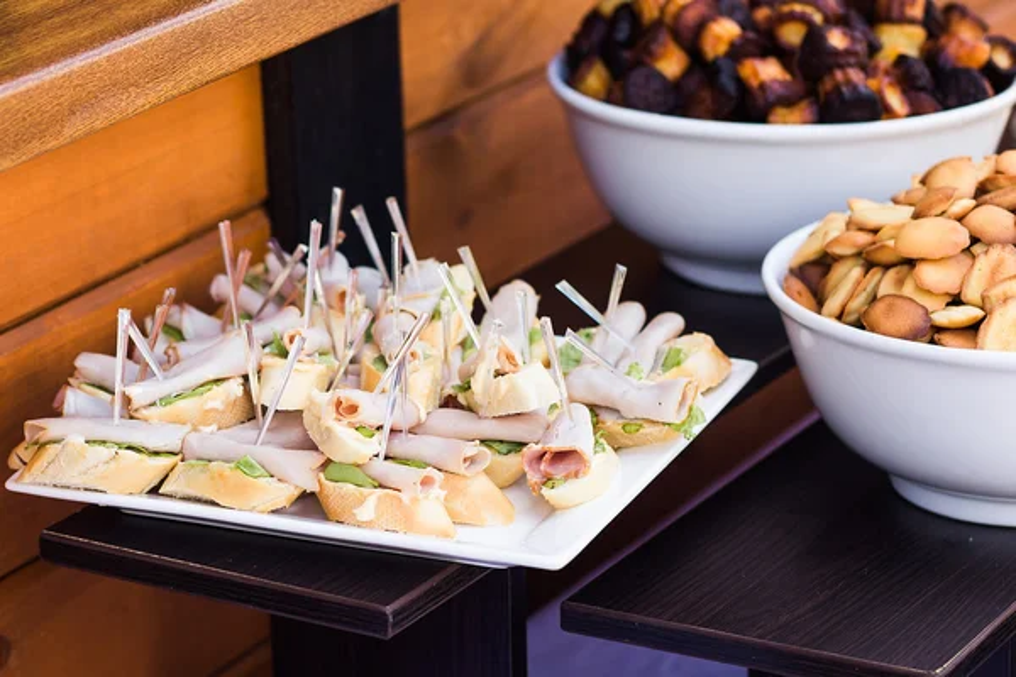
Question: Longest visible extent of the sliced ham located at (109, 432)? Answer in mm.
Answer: 72mm.

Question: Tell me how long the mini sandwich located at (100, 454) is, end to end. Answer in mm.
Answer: 69mm.

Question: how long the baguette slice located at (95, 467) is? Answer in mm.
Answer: 64mm.

